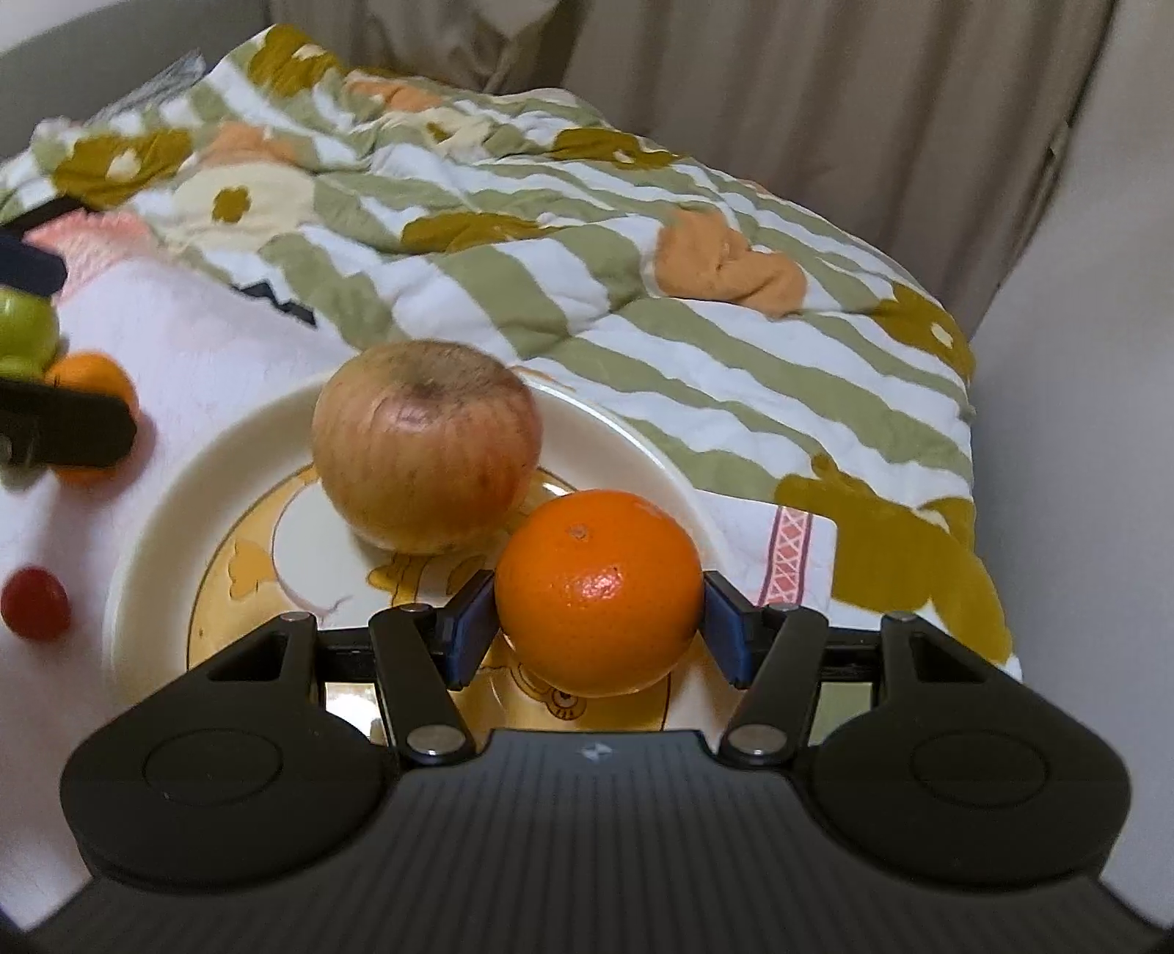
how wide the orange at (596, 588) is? Something like 48 millimetres.
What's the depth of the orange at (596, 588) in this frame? 114 millimetres, roughly.
